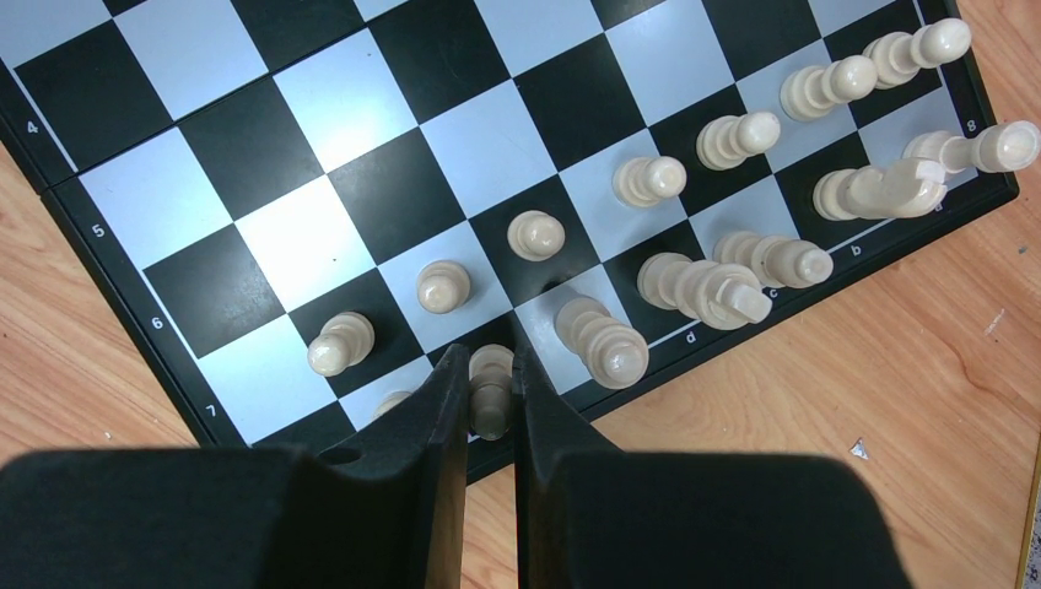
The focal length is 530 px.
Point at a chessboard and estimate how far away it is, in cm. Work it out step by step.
Position in the image: (276, 150)
Opposite edges: (60, 226), (959, 226)
Span in pixels = 959 - 60 = 899 px
Physical span ≈ 28.6 cm
Depth = focal length · physical span / span in pixels = 530 · 28.6 / 899 = 16.9 cm
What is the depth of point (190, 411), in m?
0.17
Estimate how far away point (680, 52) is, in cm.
16.2
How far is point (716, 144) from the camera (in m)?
0.16
